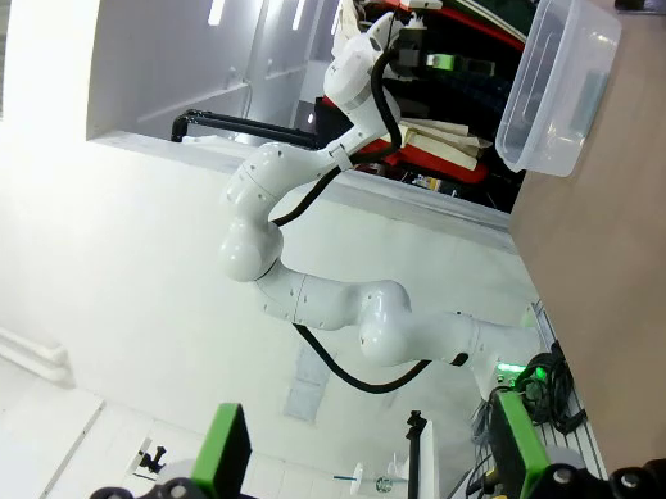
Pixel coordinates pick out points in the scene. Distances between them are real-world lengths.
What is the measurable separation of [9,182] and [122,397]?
157.1 cm

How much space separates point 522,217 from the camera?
891 mm

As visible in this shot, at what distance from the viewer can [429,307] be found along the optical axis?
7.045 ft

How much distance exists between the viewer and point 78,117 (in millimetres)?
1991

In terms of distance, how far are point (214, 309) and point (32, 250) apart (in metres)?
1.246

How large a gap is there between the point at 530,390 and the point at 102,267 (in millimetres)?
2269

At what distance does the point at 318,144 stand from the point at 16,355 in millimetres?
2574

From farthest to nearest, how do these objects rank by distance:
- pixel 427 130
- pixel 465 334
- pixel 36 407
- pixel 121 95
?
pixel 36 407 > pixel 121 95 > pixel 427 130 > pixel 465 334

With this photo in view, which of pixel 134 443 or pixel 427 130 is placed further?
pixel 134 443

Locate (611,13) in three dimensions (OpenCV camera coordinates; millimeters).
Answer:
(478, -427, 634)

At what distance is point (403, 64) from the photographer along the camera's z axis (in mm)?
761

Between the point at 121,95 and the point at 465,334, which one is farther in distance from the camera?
the point at 121,95

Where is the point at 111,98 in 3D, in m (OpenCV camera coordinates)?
(-1.161, -0.797, 2.139)

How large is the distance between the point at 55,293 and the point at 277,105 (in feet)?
12.156

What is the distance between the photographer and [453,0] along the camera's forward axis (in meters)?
1.565

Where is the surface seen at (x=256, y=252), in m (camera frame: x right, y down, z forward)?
(-0.150, 0.004, 0.888)

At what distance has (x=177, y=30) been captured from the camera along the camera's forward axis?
8.406 feet

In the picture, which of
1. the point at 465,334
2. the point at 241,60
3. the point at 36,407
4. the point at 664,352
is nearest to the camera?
the point at 664,352

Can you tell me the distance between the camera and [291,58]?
17.707 ft

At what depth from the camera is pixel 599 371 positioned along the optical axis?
471 millimetres

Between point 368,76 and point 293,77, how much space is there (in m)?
5.353

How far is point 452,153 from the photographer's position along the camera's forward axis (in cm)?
197.1

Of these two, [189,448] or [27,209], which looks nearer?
[27,209]
